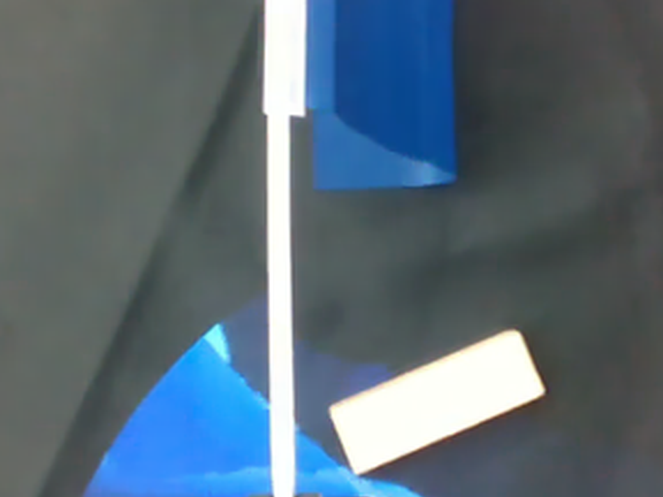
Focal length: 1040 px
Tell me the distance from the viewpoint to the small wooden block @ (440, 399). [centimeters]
37.9 centimeters from the camera.
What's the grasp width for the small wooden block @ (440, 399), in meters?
I'd estimate 0.027 meters.
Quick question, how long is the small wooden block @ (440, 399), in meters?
I'd guess 0.075 meters.
